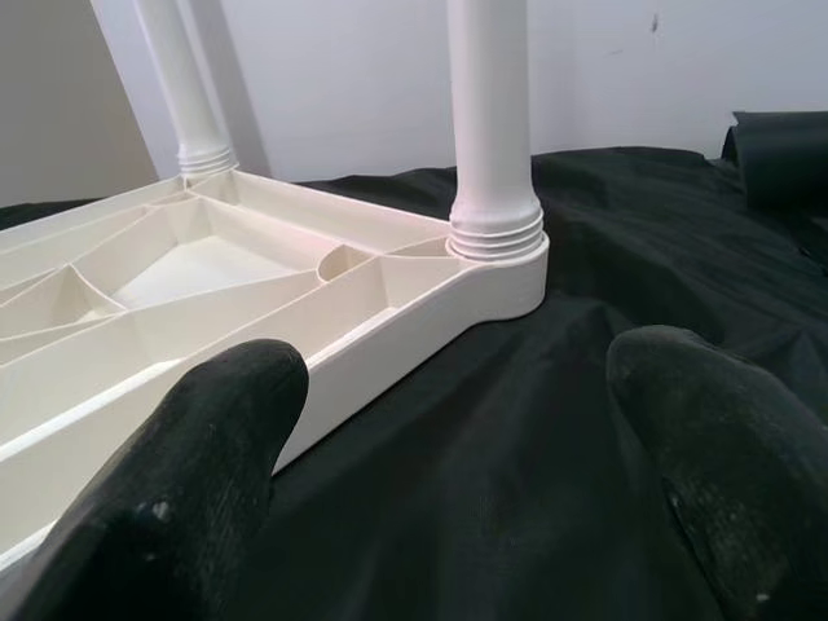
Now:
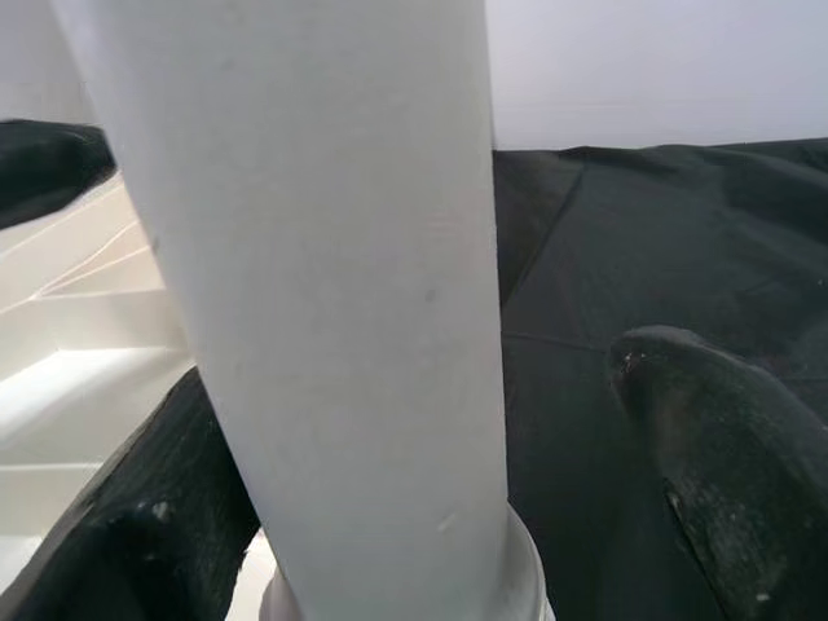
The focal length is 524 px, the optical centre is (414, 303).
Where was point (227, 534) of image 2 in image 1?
on the gripper
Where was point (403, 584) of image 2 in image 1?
out of view
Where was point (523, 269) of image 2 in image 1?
hidden
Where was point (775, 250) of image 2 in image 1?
hidden
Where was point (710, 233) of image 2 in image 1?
hidden
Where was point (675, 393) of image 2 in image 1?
on the gripper
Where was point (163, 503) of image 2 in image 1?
on the gripper
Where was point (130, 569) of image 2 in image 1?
on the gripper
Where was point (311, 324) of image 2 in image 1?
out of view
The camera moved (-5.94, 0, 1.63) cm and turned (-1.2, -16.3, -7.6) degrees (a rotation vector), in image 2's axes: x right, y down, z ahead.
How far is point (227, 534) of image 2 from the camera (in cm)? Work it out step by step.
Same point in image 1: it moves with the camera, so can't triangulate
Estimated depth ≈ 6.7 cm
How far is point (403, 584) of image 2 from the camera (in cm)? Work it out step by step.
Same point in image 1: out of view, so can't triangulate
Estimated depth ≈ 6.7 cm
